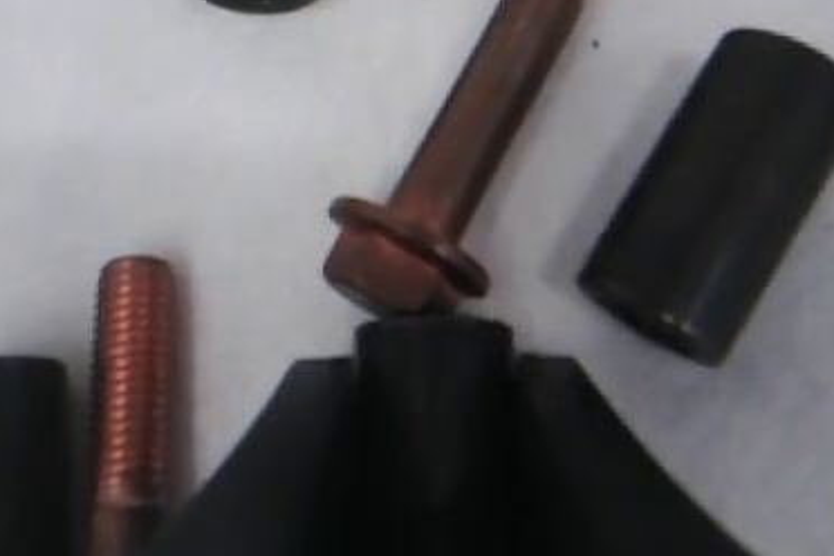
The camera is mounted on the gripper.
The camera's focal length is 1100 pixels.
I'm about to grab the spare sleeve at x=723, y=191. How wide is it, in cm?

1.6 centimetres

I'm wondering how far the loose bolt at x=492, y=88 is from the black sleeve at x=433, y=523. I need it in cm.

4.7 centimetres

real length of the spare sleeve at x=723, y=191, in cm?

3.4 centimetres

